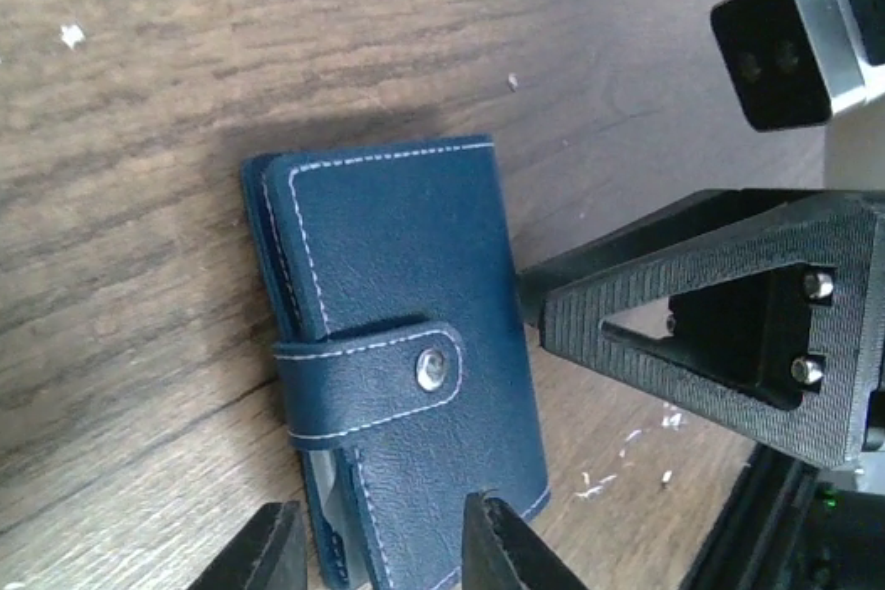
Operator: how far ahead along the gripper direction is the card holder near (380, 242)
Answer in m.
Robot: 0.068 m
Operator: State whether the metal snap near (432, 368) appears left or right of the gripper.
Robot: Right
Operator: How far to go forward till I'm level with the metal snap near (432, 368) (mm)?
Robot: 57 mm
